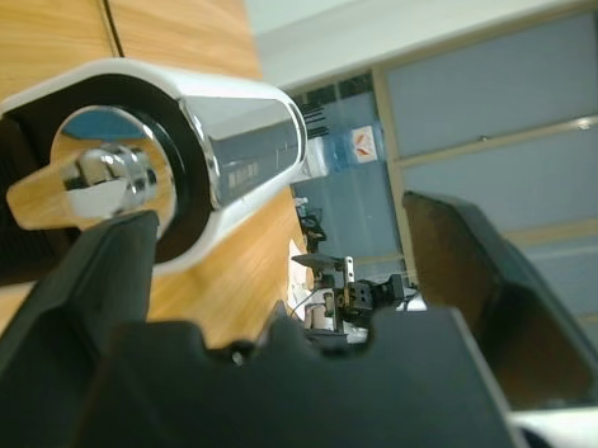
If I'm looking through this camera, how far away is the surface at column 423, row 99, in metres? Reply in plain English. The surface at column 423, row 99 has a depth from the camera of 2.373 metres.
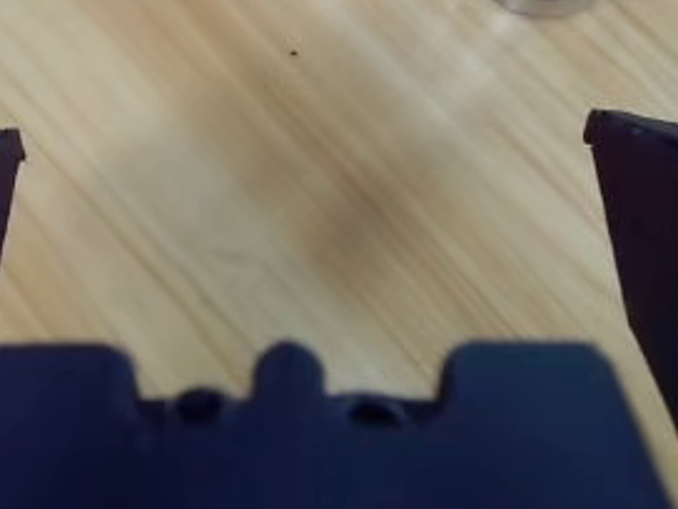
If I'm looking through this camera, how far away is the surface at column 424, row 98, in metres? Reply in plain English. The surface at column 424, row 98 has a depth from the camera of 0.314 metres.
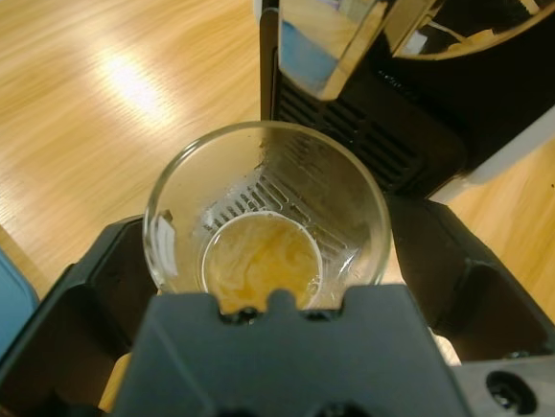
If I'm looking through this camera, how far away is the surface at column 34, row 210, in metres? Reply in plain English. The surface at column 34, row 210 has a depth from the camera of 0.186 metres.
